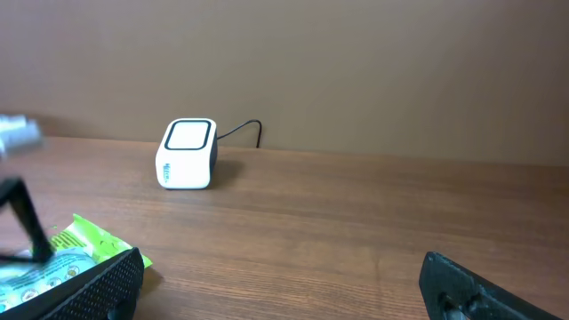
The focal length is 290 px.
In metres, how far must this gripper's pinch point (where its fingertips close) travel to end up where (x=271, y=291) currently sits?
0.23

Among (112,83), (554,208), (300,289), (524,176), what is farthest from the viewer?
(112,83)

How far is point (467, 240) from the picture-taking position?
379 millimetres

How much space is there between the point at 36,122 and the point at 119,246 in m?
0.59

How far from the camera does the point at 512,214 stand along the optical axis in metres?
0.43

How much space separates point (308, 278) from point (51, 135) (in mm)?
751

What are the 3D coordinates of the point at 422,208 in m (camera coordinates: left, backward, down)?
(-0.218, -0.443, 0.076)

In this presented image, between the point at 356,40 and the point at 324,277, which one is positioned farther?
the point at 356,40

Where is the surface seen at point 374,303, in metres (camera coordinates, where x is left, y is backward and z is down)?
(-0.095, -0.292, 0.147)

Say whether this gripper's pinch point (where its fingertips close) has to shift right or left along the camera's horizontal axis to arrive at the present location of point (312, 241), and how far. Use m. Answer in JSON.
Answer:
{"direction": "right", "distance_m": 0.040}

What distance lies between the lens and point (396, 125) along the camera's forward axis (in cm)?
58.6

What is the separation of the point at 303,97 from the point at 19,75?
65.3cm

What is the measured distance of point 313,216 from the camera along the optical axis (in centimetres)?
42.4

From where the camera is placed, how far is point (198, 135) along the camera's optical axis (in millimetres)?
506

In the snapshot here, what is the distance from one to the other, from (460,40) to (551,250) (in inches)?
13.92

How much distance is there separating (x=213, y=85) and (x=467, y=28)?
1.574 feet

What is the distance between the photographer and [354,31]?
519mm

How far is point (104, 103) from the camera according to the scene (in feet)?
2.15

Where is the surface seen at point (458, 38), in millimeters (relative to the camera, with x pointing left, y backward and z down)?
(-310, -501, -211)

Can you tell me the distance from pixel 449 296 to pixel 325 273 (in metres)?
0.27

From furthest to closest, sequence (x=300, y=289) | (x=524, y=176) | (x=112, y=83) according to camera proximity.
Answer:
(x=112, y=83)
(x=524, y=176)
(x=300, y=289)

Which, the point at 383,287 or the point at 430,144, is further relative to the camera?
the point at 430,144

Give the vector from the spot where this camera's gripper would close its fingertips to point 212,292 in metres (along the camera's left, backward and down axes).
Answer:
(0.072, -0.207, 0.106)

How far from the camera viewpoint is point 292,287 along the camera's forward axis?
1.015 feet

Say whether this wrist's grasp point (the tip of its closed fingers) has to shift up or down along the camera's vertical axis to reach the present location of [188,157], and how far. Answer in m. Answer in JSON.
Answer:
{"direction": "up", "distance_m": 0.037}

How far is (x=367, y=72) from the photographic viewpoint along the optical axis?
0.55 metres

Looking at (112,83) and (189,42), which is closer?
(189,42)
